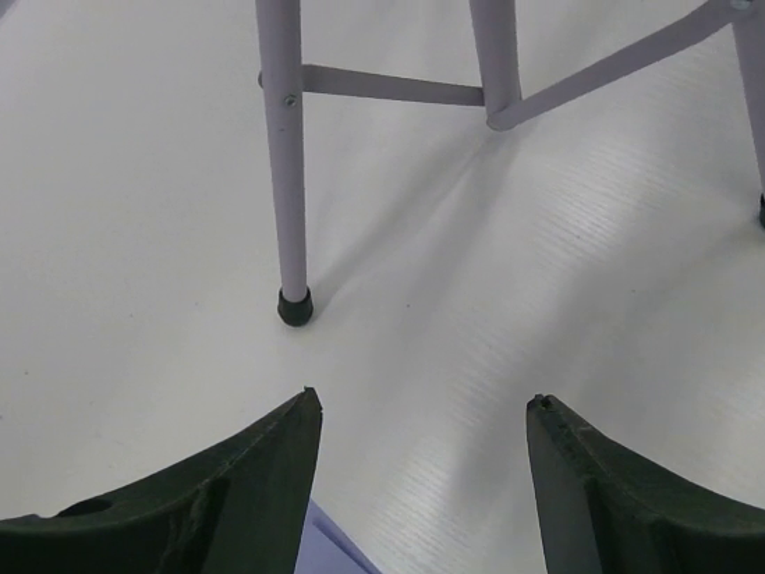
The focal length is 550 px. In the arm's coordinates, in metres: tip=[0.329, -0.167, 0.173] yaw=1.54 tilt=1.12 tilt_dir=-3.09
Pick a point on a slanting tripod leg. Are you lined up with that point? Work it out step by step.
Slanting tripod leg: pixel (757, 38)
Going straight down, the gripper lands at: (483, 442)
Error right in the picture ≈ 0.110 m
Error up in the picture ≈ 0.129 m
Picture right, in the arm's axes = (cos(yaw), sin(yaw)) = (cos(1.54), sin(1.54)) = (0.031, 1.000)
Picture up, in the arm's axes = (-sin(yaw), cos(yaw)) = (-1.000, 0.031)
Move = error right · picture right + error up · picture up = 0.110 · (0.031, 1.000) + 0.129 · (-1.000, 0.031) = (-0.126, 0.114) m
Target = tip + move = (0.329, -0.167) + (-0.126, 0.114) = (0.203, -0.053) m
Length of the move = √((-0.126)² + 0.114²) = 0.170 m
Lined up (within 0.02 m)? 0.170 ≥ 0.02, so no
